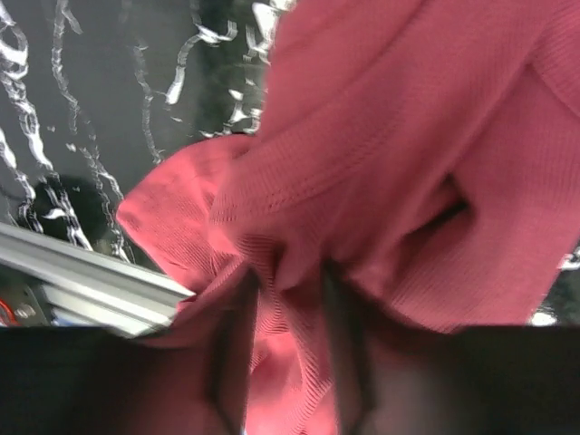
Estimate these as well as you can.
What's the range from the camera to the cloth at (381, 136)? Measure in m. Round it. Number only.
0.12

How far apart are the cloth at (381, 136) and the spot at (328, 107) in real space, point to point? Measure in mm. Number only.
21

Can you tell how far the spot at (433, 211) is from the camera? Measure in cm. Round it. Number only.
13

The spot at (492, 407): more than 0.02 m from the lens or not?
Yes.

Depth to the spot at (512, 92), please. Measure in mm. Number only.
117

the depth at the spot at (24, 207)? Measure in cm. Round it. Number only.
26

